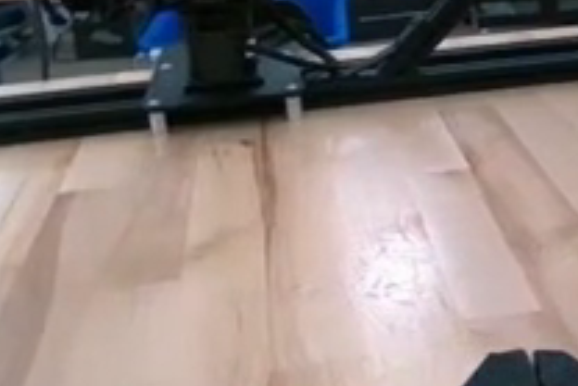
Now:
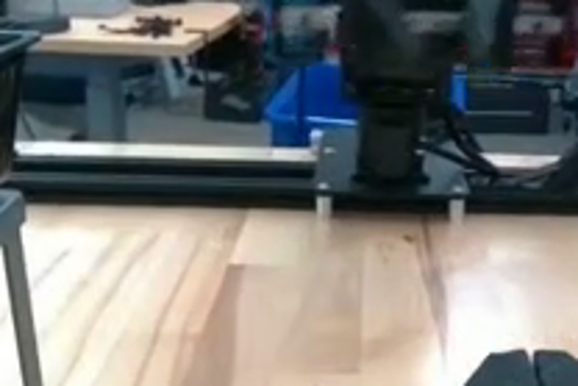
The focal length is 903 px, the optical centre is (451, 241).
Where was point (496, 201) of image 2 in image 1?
[332, 93]
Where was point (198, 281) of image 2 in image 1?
[24, 214]
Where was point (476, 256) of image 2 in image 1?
[313, 150]
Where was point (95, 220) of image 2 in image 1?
out of view
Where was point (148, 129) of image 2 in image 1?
[24, 78]
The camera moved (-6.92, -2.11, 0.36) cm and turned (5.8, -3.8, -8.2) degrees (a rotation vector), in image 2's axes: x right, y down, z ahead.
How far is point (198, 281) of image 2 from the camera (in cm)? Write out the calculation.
In image 1: (24, 214)
Lens distortion: small
With the camera's turn undone = (24, 214) rotated by (-5.8, 3.8, 8.2) degrees = (97, 250)
Disparity in x = 97 - 198 = -101 px
Pixels from centre = 97 - 451 = -354 px
Depth = (focal length * move right - pixels from centre * move ahead) / disparity = (903 * (-6.92) - (-354) * 0.36) / (-101) = (-6248.76 - (-127.44)) / (-101) = -6121.32 / (-101) = 60.6 cm
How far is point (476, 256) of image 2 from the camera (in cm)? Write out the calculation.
In image 1: (313, 150)
Lens distortion: small
With the camera's turn undone = (313, 150) rotated by (-5.8, 3.8, 8.2) degrees = (382, 228)
Disparity in x = 382 - 476 = -94 px
Pixels from centre = 382 - 451 = -69 px
Depth = (focal length * move right - pixels from centre * move ahead) / disparity = (903 * (-6.92) - (-69) * 0.36) / (-94) = (-6248.76 - (-24.84)) / (-94) = -6223.92 / (-94) = 66.2 cm
